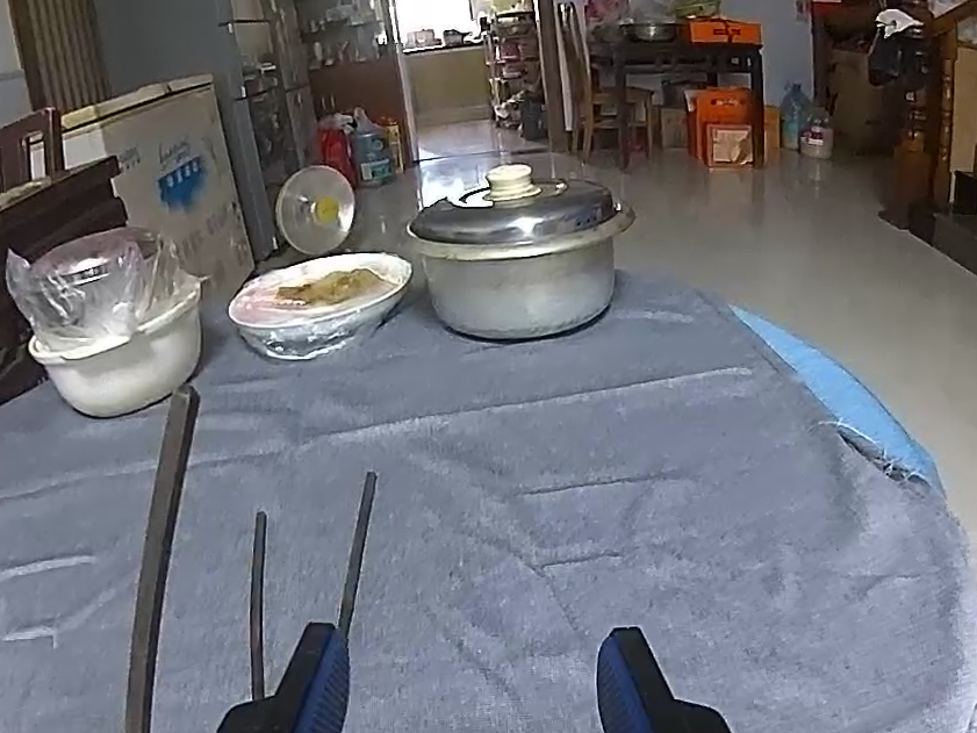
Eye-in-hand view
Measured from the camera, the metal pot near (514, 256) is 56 cm away.
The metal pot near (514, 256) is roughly 19 cm across.
